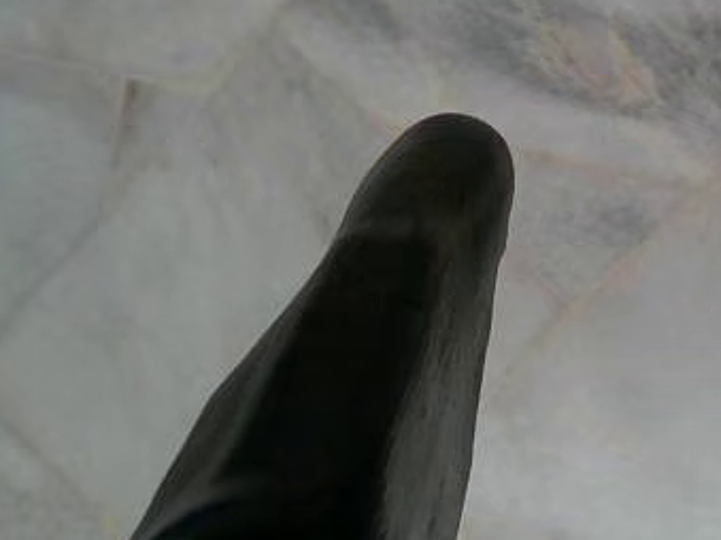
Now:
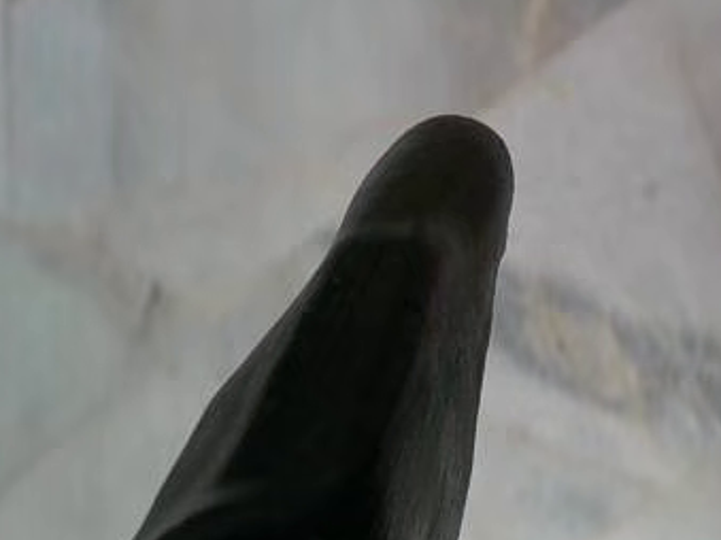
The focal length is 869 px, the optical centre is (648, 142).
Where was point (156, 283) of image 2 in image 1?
[131, 79]
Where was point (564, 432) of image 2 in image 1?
[586, 147]
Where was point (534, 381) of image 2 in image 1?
[548, 101]
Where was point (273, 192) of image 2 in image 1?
out of view
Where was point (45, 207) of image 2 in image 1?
out of view
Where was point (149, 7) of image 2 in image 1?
out of view
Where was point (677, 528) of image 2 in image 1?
[716, 220]
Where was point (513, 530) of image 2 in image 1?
[549, 256]
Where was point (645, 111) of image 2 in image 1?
out of view
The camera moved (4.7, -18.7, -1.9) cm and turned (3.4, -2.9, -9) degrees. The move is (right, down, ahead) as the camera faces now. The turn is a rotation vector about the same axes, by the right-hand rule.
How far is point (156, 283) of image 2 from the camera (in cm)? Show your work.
In image 1: (131, 79)
Lens distortion: small
Corrected for the turn = (131, 79) rotated by (-3.4, 2.9, 9) degrees = (203, 57)
Parallax in y = 57 - 283 = -226 px
Pixels from centre = 57 - 142 = -85 px
Depth = (focal length * move down - pixels from centre * move ahead) / parallax = (869 * (-18.7) - (-85) * (-1.9)) / (-226) = (-16250.3 - 161.5) / (-226) = -16411.8 / (-226) = 72.6 cm
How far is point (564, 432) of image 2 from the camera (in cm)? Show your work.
In image 1: (586, 147)
Lens distortion: small
Corrected for the turn = (586, 147) rotated by (-3.4, 2.9, 9) degrees = (626, 192)
Parallax in y = 192 - 432 = -240 px
Pixels from centre = 192 - 142 = 50 px
Depth = (focal length * move down - pixels from centre * move ahead) / parallax = (869 * (-18.7) - 50 * (-1.9)) / (-240) = (-16250.3 - (-95)) / (-240) = -16155.3 / (-240) = 67.3 cm
